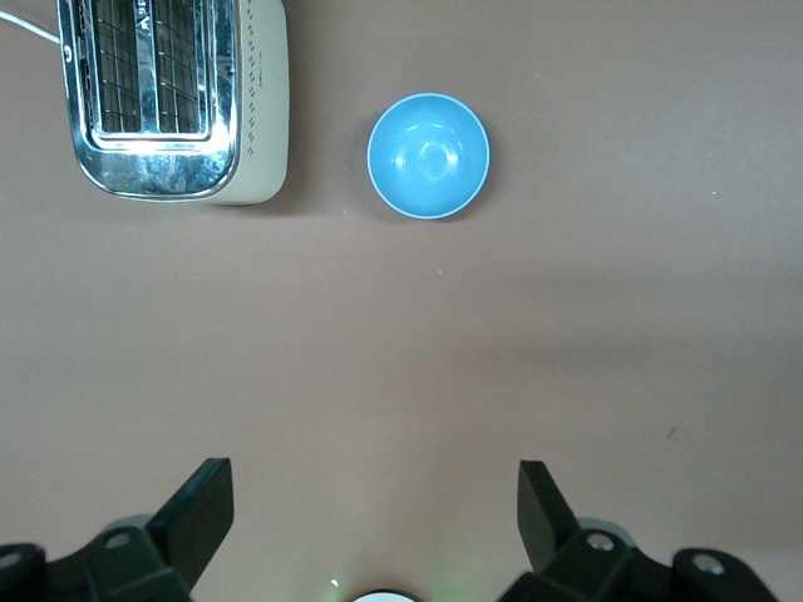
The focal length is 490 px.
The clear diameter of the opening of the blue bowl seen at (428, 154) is 12.4 centimetres.
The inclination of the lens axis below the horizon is 81°.
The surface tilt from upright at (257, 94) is 1°.
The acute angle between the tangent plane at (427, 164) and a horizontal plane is 4°.
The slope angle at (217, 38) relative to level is 2°.
